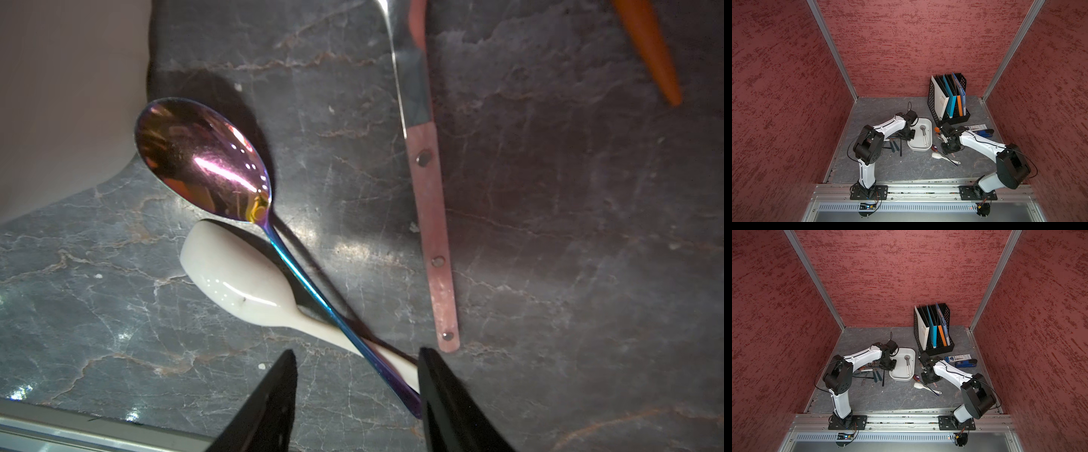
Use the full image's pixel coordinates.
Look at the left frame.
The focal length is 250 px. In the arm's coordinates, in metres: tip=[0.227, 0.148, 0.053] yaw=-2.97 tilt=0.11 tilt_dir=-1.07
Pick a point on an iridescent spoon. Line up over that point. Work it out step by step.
Iridescent spoon: pixel (204, 167)
Where the gripper would land: (363, 289)
Gap right in the image ≈ -0.068 m
Gap up in the image ≈ 0.063 m
Image right, in the arm's axes = (cos(yaw), sin(yaw)) = (cos(-2.97), sin(-2.97)) = (-0.985, -0.171)
Image up, in the arm's axes = (-sin(yaw), cos(yaw)) = (0.171, -0.985)
Move = gap right · image right + gap up · image up = -0.068 · (-0.985, -0.171) + 0.063 · (0.171, -0.985) = (0.078, -0.050) m
Target = tip + move = (0.227, 0.148) + (0.078, -0.050) = (0.305, 0.098) m
Length of the move = √(0.078² + (-0.050)²) = 0.093 m
Lined up before moving (within 0.02 m)? 0.093 ≥ 0.02, so no
